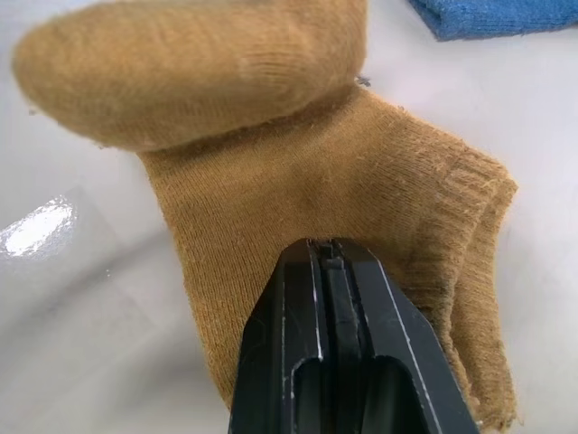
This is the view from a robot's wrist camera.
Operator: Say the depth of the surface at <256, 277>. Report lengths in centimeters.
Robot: 9.3 centimetres
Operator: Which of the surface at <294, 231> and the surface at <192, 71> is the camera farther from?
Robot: The surface at <294, 231>
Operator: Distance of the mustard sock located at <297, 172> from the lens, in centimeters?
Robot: 10.2 centimetres
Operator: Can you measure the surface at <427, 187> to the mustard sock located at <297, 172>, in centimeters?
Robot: 3.5 centimetres
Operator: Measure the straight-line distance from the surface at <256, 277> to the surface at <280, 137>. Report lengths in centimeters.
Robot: 4.1 centimetres
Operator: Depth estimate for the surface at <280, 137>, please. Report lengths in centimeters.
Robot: 10.5 centimetres
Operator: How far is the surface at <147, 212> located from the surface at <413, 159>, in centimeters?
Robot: 7.8 centimetres
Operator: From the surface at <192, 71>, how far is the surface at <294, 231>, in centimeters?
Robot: 4.8 centimetres
